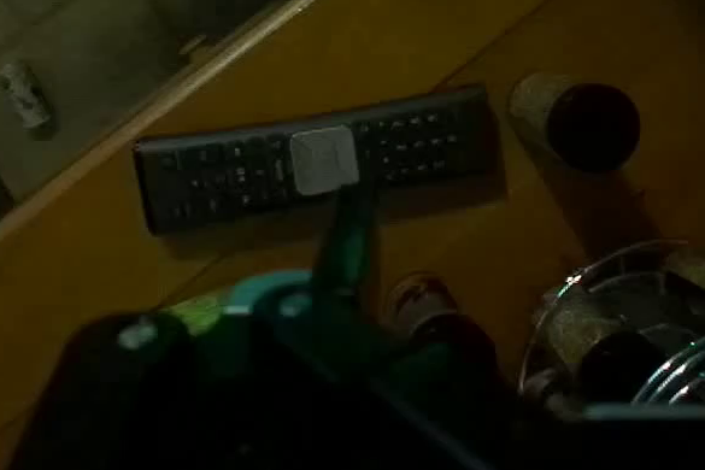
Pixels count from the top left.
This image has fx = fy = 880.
[request] The black remote control at (213, 176): how long?
[reply] The estimated length of the black remote control at (213, 176) is 0.192 m.
[request] Set the gripper width for the black remote control at (213, 176): how wide is it?
[reply] The width across the black remote control at (213, 176) works out to 0.042 m.
[request] What's the distance to the black remote control at (213, 176) from the camera position?
[reply] Along the camera's viewing axis, the black remote control at (213, 176) is 0.465 m out.
